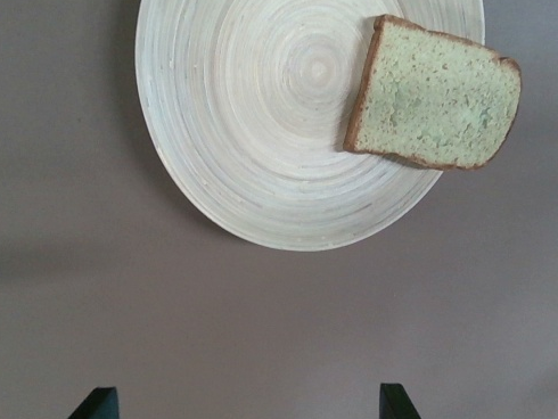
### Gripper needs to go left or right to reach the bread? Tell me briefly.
right

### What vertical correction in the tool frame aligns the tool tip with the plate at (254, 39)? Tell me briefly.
It's 19.4 cm up.

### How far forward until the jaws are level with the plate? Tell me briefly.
Roughly 20.2 cm ahead of the tips.

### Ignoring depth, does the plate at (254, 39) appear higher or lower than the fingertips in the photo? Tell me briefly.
The plate at (254, 39) is higher in the photo.

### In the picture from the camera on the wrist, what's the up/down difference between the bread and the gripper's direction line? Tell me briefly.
Go 15.8 cm up.

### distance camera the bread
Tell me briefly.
38.3 cm or so.

